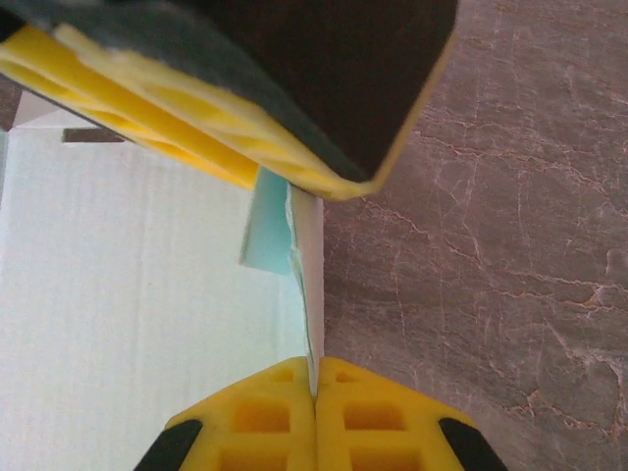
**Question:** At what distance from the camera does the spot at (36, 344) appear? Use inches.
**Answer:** 4.4 in

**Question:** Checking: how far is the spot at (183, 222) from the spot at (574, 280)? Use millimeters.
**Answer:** 162 mm

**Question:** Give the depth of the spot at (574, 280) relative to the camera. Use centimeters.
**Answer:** 16.5 cm

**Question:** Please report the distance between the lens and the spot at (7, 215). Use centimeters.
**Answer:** 11.7 cm

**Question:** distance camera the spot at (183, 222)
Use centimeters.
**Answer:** 11.7 cm

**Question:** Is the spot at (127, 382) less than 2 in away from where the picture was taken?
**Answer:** nope

